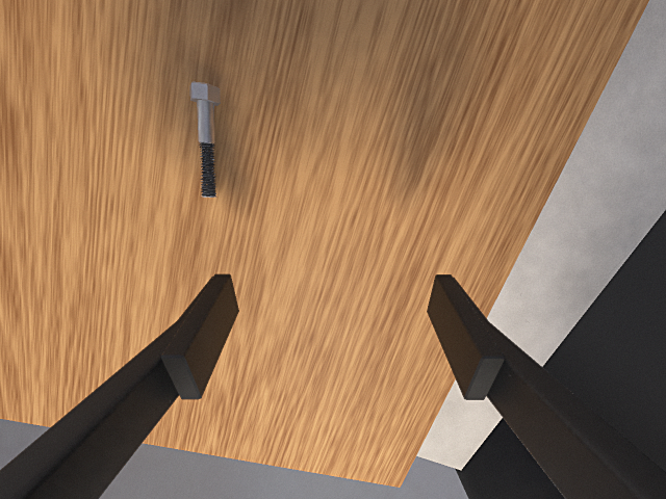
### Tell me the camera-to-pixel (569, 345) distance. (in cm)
Roughly 41.0 cm

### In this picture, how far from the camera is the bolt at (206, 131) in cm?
Roughly 13.2 cm

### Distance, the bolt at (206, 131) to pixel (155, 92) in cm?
Roughly 3.5 cm

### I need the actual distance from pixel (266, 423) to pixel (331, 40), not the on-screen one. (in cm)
Roughly 24.6 cm

